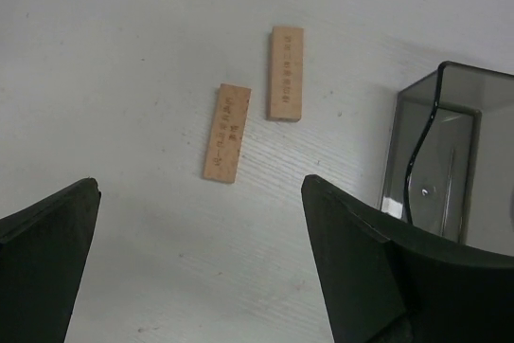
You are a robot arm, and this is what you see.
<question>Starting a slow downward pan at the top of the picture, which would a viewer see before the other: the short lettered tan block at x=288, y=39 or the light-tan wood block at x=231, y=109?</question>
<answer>The short lettered tan block</answer>
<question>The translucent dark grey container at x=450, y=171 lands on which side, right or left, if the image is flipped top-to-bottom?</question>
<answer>Right</answer>
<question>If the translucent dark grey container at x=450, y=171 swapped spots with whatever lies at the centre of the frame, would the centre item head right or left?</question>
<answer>Right</answer>
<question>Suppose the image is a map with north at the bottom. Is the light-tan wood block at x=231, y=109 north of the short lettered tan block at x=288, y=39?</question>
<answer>Yes</answer>
